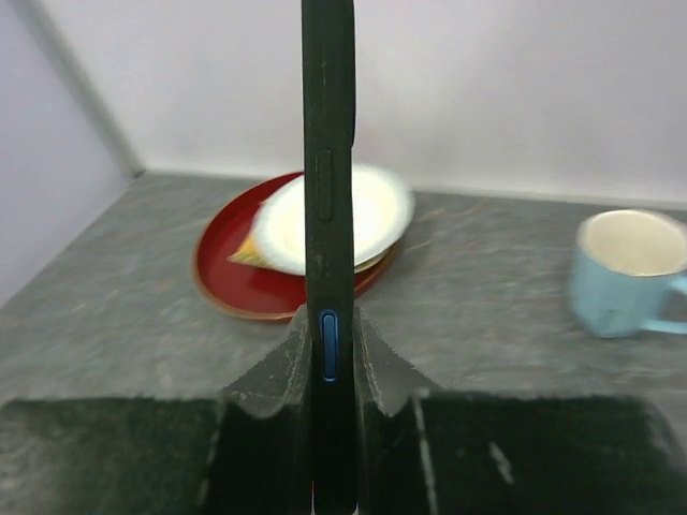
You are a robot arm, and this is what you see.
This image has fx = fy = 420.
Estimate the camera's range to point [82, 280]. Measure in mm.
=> It's about 657 mm away.
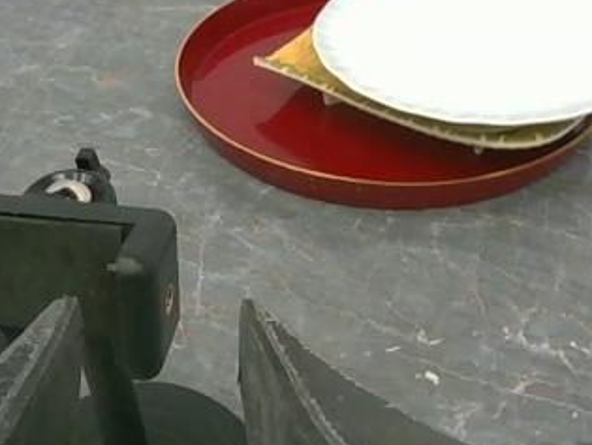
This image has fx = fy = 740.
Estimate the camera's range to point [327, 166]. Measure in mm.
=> It's about 488 mm away.
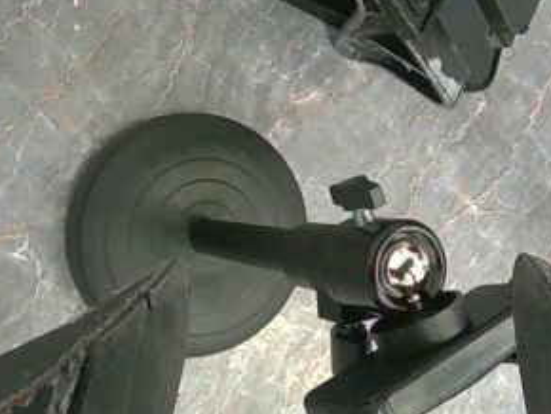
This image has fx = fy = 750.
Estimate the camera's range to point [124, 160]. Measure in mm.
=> It's about 333 mm away.
